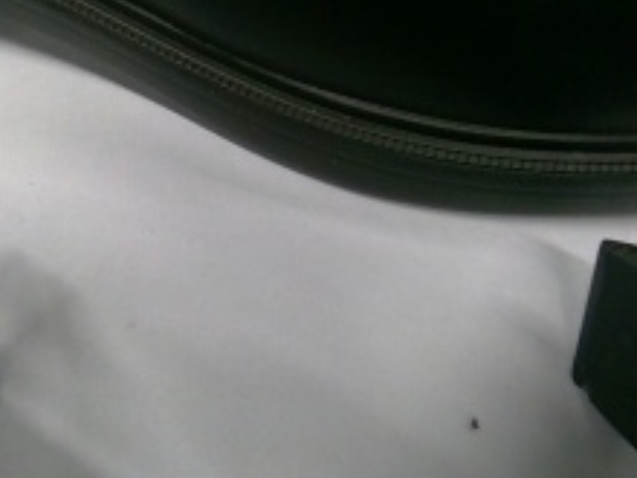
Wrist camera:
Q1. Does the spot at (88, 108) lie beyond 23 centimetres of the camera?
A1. nope

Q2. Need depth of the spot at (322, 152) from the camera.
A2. 10.5 centimetres

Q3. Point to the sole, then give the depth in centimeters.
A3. (357, 131), 10.1 centimetres

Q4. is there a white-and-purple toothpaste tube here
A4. nope

